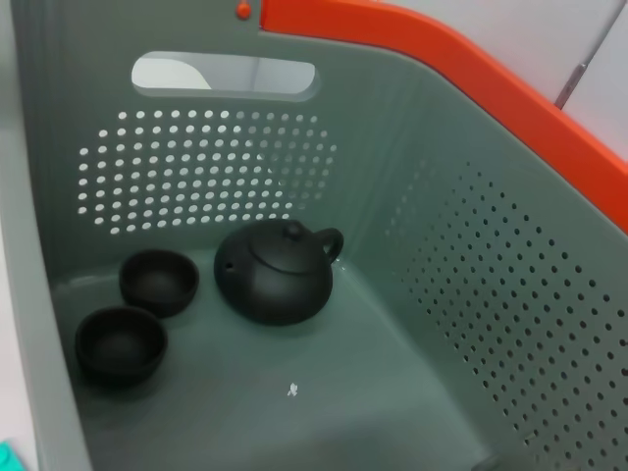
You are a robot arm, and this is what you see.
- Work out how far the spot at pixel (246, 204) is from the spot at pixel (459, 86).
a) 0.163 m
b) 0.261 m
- a
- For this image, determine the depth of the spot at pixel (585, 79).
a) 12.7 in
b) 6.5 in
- a
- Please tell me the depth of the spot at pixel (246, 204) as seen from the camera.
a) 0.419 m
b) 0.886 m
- a
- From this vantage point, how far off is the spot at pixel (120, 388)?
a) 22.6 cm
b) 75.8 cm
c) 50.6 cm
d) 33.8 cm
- d
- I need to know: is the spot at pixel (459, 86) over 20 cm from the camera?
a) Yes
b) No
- a
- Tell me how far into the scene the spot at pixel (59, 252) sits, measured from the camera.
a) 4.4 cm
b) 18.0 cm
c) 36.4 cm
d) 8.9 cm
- c
